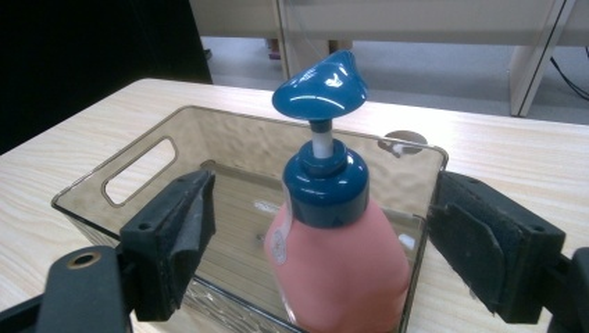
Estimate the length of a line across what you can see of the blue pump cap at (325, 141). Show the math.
Real span: about 6.5 cm
Edge pixels: (315, 64), (337, 227)
Span in pixels = sqrt((337 - 315)^2 + (227 - 64)^2) = 164 px
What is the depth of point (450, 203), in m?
0.087
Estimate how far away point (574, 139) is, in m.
0.315
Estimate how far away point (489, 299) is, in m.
0.072
